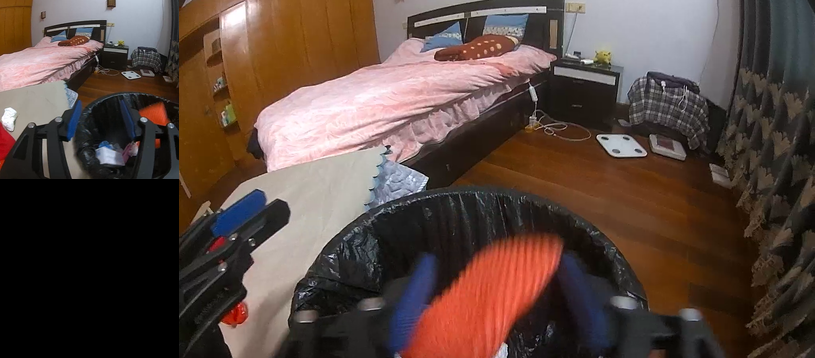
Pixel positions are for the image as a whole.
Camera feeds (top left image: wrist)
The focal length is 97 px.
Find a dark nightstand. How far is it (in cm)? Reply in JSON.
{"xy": [115, 55], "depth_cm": 182.4}
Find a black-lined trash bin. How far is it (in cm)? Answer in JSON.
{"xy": [132, 96], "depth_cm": 34.7}
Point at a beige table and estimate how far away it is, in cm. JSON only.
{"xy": [30, 99], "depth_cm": 30.9}
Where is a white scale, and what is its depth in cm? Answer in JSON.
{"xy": [130, 74], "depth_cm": 172.6}
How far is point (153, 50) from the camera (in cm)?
172.2
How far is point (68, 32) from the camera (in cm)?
217.0
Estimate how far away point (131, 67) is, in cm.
203.6
